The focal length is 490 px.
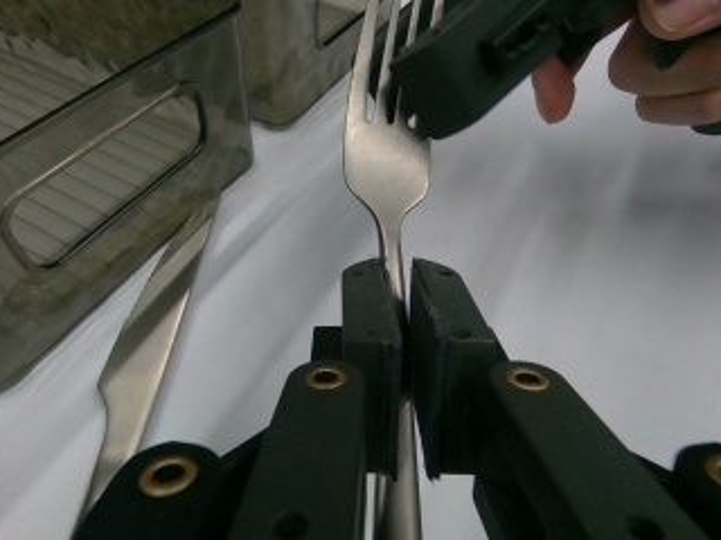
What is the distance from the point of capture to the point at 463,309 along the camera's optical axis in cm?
8.5

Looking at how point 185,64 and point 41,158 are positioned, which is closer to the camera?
point 41,158

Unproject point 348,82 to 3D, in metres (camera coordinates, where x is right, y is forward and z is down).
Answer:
(-0.007, 0.295, -0.114)

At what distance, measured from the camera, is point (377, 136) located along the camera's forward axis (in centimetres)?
11.9

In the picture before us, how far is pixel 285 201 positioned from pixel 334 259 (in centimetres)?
4.2

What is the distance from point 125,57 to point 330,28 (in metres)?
0.11

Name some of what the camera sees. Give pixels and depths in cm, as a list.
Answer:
- flat steel knife (152,327): 17.9 cm
- polished steel fork (386,169): 11.7 cm

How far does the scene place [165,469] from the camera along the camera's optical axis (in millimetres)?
56

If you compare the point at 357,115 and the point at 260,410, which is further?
the point at 260,410

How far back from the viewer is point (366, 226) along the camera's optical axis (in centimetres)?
22.3

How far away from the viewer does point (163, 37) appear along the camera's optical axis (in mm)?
223

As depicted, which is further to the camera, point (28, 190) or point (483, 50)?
point (28, 190)

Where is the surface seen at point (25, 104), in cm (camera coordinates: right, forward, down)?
(-18.0, 25.9, -8.9)

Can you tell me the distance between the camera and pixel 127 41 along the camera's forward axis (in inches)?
9.40

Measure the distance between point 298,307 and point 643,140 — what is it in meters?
0.22

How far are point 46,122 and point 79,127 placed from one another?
1.1cm

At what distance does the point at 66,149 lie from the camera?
0.462 ft

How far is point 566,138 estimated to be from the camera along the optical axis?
10.86 inches
